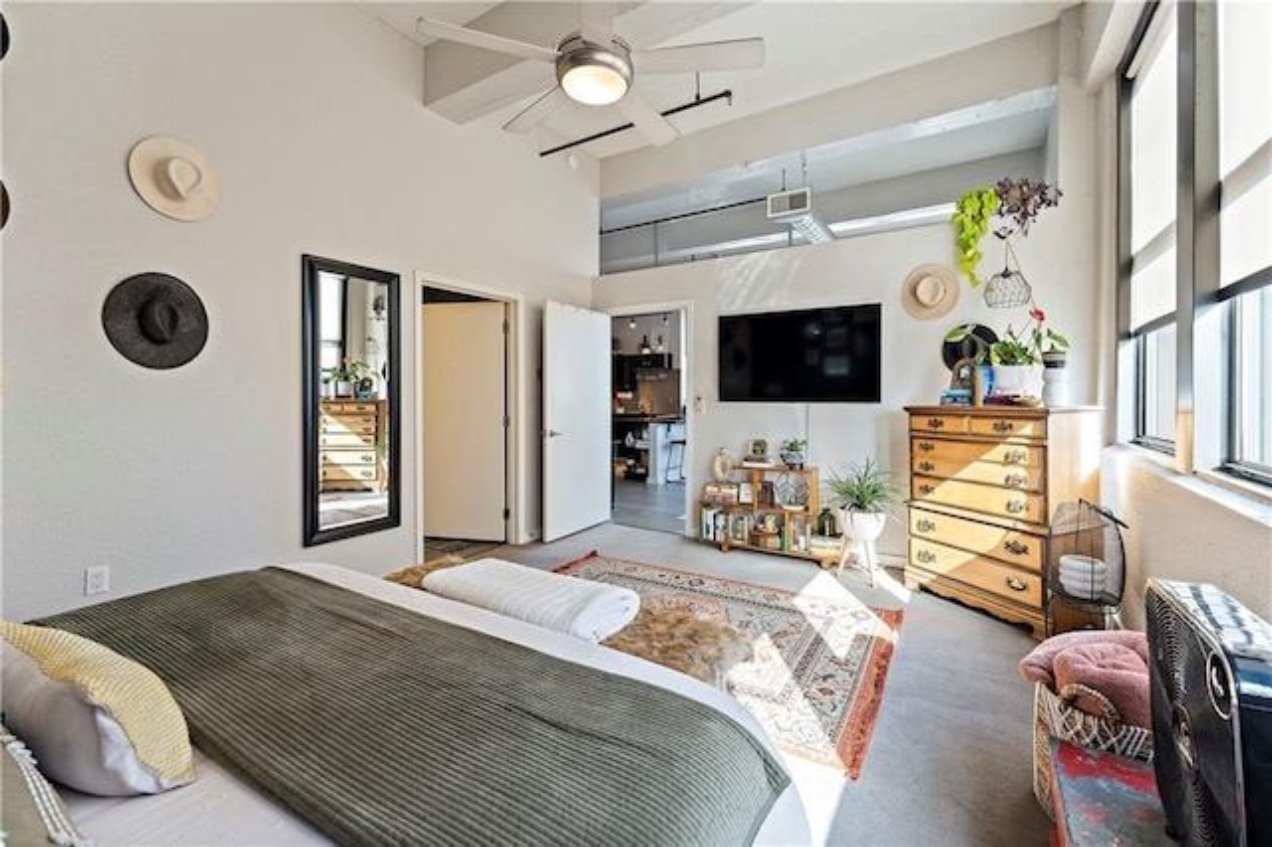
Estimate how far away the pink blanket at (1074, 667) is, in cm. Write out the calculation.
Opposite edges: (1019, 670), (1149, 670)
Physical span ≈ 37.7 cm
Span in pixels = 1149 - 1019 = 130 px
Focal length ≈ 540 px
Depth = focal length * physical span / span in pixels = 540 * 37.7 / 130 = 156.6 cm
